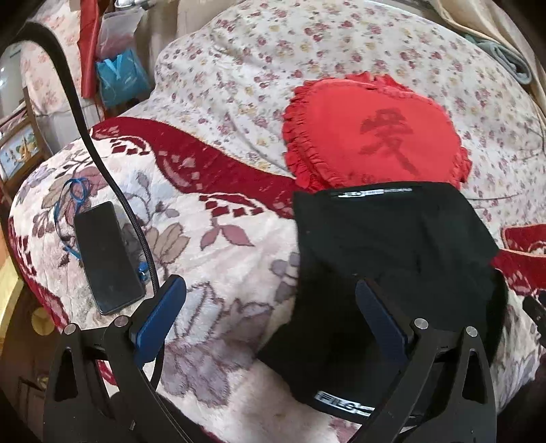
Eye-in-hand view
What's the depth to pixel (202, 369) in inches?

6.5 inches.

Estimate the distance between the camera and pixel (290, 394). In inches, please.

6.0 inches.

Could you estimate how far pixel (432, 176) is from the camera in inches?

11.7 inches.

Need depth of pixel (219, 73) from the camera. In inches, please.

18.8 inches.

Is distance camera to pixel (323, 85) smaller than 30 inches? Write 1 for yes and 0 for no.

1

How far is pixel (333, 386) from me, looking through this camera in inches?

5.4 inches.

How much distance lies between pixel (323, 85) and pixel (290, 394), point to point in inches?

20.3 inches.

